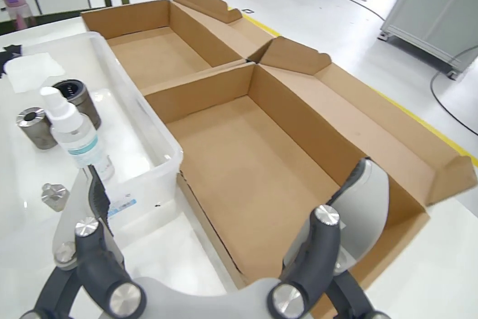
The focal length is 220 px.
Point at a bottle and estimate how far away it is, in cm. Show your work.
Location: (73, 130)
Edges: (61, 145), (90, 120)
Span in the image = sqrt((90 - 61)^2 + (145 - 120)^2) = 38 px
Actual span ≈ 4.1 cm
Depth = focal length * actual span / span in the image = 220 * 4.1 / 38 = 23.7 cm
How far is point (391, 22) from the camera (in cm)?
228.6
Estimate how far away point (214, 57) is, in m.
0.463
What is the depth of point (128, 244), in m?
0.255
